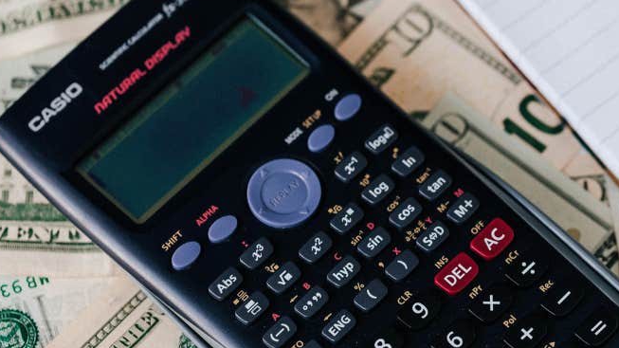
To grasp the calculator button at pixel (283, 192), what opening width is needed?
19 mm.
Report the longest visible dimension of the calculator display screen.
61 mm.
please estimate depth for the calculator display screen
463 mm.
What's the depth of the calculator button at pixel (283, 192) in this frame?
454 mm.
